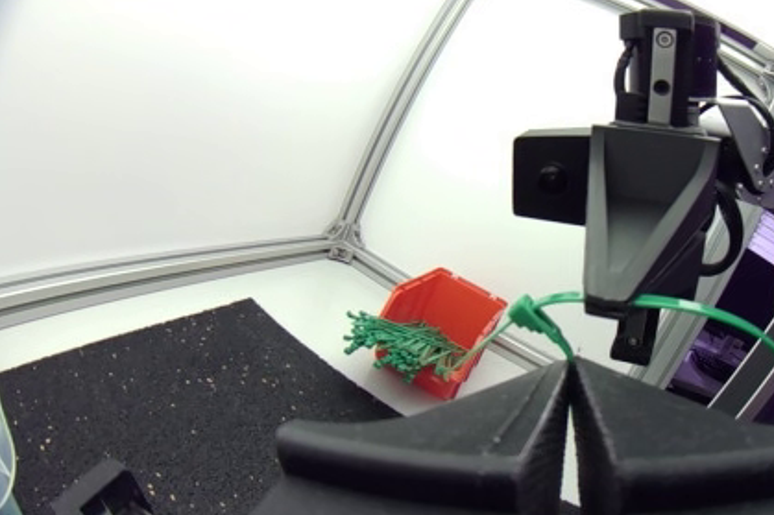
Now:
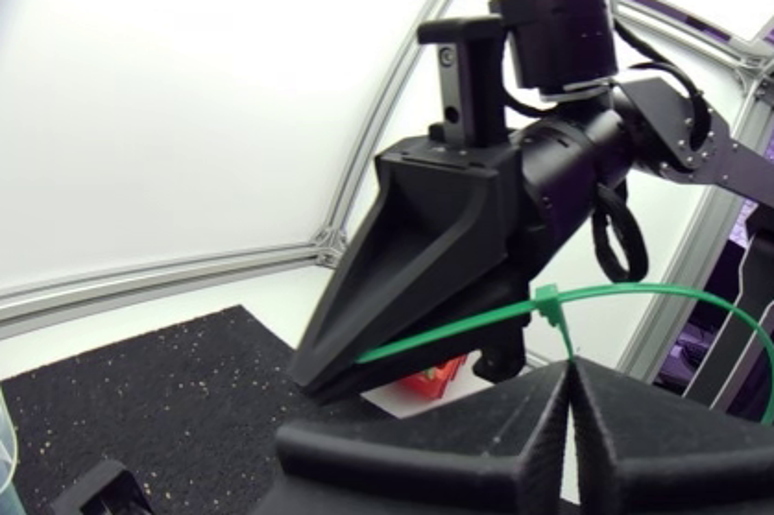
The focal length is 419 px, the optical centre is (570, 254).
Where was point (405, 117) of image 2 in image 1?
[421, 115]
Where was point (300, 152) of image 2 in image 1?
[315, 144]
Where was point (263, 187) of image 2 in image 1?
[277, 178]
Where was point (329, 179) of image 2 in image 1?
[344, 173]
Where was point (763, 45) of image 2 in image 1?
out of view
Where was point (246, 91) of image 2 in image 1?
[263, 80]
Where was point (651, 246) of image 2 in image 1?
hidden
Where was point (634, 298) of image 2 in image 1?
hidden
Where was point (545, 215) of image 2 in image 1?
moved
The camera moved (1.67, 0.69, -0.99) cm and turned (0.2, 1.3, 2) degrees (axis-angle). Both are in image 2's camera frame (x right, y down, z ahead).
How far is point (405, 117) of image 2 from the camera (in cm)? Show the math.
Same point in image 1: (421, 115)
Lens distortion: too large to triangulate
Depth by eye ≈ 82.8 cm
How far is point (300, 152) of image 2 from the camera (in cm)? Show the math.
Same point in image 1: (315, 144)
Lens distortion: too large to triangulate
Depth by eye ≈ 65.2 cm
